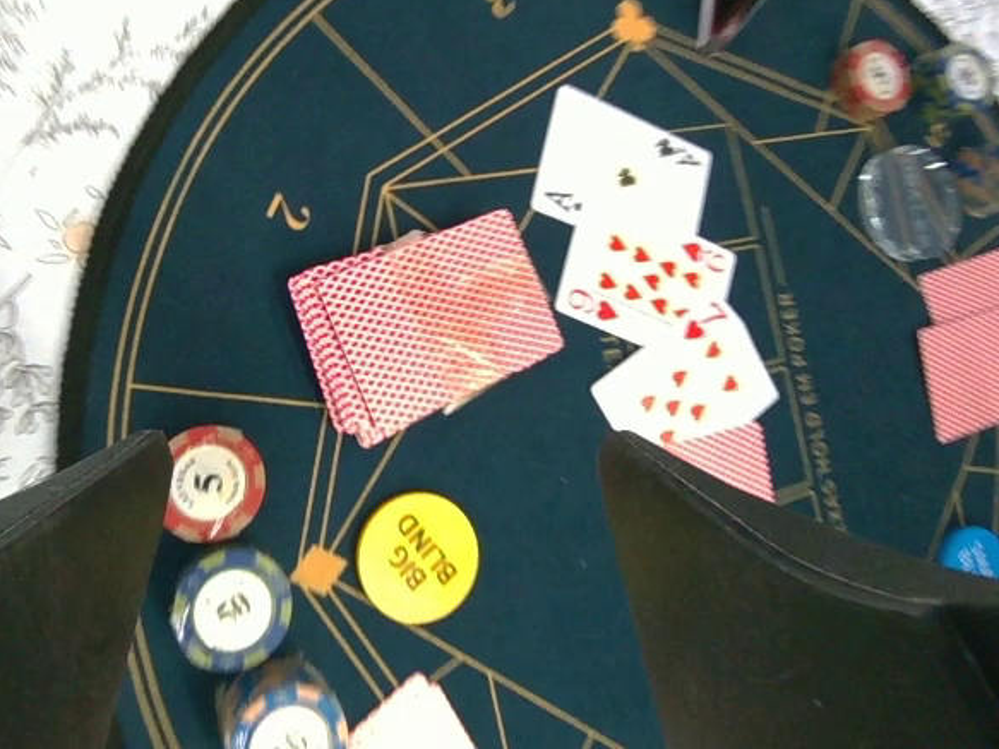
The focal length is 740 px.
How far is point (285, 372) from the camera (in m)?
0.29
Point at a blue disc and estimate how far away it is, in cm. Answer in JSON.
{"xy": [974, 551], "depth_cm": 39.1}
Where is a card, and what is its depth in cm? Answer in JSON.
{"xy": [621, 165], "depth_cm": 34.8}
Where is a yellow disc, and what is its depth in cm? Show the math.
Pixel: (418, 535)
Edges: (417, 492), (417, 623)
Apparent size = 623 - 492 = 131 px
Actual size ≈ 5.1 cm
Depth = focal length * actual size / apparent size = 740 * 5.1 / 131 = 28.8 cm
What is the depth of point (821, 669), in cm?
7.3
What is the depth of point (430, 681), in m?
0.29
